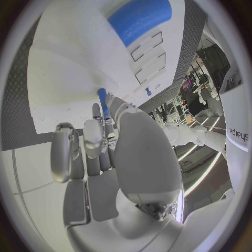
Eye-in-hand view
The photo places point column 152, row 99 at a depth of 360 mm.
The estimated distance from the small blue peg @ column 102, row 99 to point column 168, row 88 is 357 mm.
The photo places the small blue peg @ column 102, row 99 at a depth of 120 mm.
